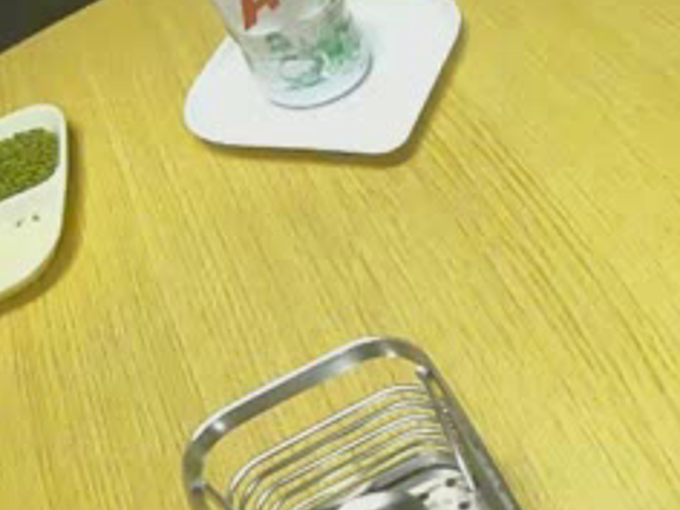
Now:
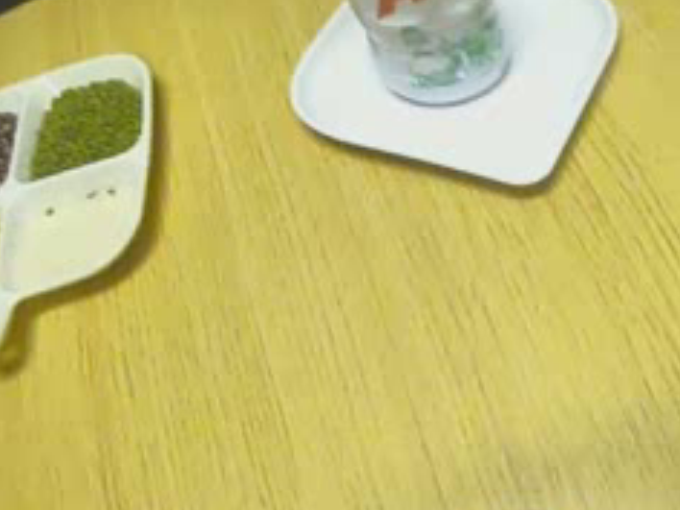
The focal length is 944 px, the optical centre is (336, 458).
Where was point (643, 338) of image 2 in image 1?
[504, 262]
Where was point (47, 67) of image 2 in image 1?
out of view
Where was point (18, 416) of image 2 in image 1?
out of view
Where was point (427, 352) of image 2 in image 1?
[314, 303]
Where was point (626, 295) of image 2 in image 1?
[485, 230]
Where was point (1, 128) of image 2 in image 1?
out of view
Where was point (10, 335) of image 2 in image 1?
out of view
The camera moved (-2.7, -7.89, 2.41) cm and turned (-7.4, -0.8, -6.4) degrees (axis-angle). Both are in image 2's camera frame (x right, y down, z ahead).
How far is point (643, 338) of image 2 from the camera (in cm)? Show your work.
Match in image 1: (504, 262)
Lens distortion: too large to triangulate
Depth ≈ 33.0 cm
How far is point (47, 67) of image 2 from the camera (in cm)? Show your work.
Match in image 1: out of view, so can't triangulate
Depth ≈ 50.4 cm
